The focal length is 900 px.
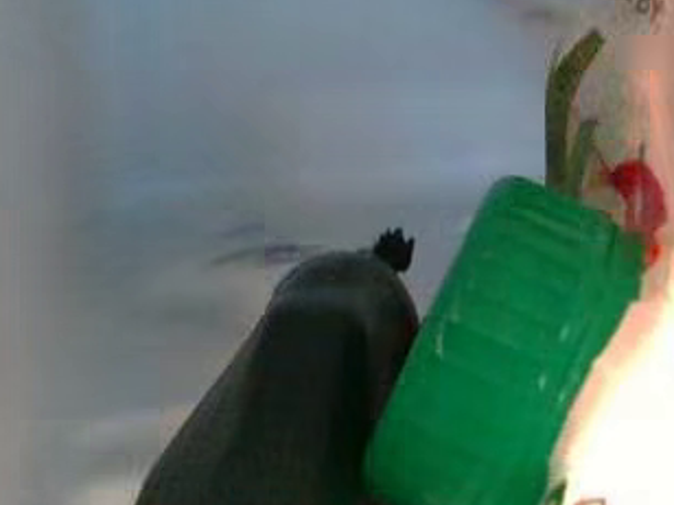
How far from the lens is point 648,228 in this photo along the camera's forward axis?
0.068 m

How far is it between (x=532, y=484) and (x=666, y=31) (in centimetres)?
3.8

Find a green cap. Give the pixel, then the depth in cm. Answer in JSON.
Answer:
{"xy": [502, 361], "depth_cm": 6.5}

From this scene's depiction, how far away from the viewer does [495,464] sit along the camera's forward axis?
64 mm

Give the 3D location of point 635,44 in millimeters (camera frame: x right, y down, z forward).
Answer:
(27, -19, 77)

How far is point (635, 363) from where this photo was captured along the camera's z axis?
62mm

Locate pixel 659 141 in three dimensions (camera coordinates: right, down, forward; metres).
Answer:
(0.026, -0.009, 0.069)

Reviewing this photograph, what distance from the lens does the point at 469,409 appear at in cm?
6.5

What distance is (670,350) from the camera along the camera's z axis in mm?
62

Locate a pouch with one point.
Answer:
(670, 370)

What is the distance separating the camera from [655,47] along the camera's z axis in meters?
0.072

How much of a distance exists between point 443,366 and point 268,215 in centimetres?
30.3

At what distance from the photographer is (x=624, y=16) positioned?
0.080 metres

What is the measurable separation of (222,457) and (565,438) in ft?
0.079

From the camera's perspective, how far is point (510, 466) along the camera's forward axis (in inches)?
2.51

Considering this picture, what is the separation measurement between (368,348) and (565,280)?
0.057 feet
